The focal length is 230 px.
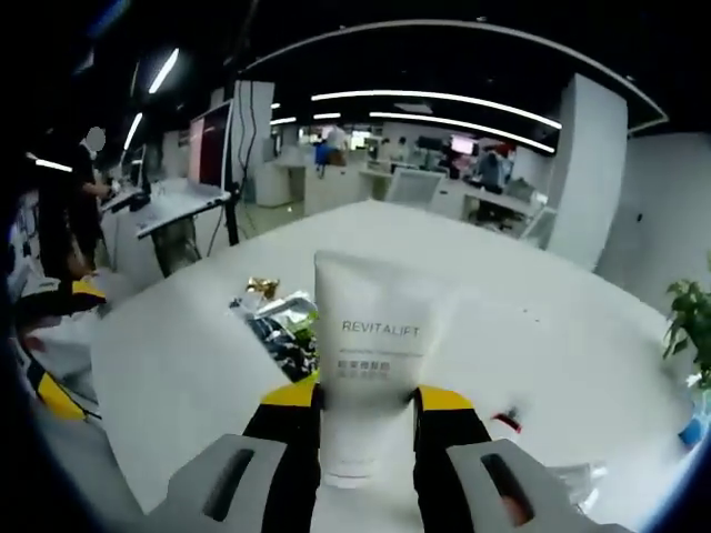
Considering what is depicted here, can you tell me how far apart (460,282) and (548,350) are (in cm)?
23.7

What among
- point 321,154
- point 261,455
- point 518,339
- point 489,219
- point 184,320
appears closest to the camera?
point 261,455

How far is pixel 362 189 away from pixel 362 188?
0.048 ft

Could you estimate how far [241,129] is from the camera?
298.8 cm

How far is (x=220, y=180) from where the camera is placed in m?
0.451

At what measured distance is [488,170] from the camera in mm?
3533

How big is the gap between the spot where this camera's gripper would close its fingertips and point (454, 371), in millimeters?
196

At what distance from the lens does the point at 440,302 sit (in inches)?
3.74

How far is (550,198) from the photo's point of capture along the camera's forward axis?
87.17 inches

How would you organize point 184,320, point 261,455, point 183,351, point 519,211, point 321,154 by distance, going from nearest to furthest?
1. point 261,455
2. point 183,351
3. point 184,320
4. point 519,211
5. point 321,154

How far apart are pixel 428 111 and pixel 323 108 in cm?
241.3

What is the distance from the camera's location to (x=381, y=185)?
8.342ft

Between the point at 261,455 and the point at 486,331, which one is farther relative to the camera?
the point at 486,331

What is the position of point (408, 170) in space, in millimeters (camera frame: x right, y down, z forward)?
(278, -753, 1526)

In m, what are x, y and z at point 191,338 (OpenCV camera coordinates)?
(-0.264, 0.091, 0.269)

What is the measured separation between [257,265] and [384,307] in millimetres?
446

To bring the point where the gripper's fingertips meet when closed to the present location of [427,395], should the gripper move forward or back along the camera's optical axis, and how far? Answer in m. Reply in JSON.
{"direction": "back", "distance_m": 0.034}

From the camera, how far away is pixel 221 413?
0.617 feet

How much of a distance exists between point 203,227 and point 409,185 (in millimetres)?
1605

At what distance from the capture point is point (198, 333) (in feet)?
0.914

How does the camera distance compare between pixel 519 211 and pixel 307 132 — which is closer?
pixel 519 211

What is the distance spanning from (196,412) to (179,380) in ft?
0.190

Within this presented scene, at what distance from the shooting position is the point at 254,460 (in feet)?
0.144

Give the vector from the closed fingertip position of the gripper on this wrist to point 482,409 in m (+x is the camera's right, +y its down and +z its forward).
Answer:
(0.125, 0.104, 0.099)

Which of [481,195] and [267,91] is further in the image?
[267,91]

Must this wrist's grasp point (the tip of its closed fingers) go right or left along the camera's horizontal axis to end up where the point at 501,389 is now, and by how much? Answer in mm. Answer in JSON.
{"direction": "right", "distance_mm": 164}

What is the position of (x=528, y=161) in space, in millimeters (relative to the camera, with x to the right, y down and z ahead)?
(3499, -2538, 3832)
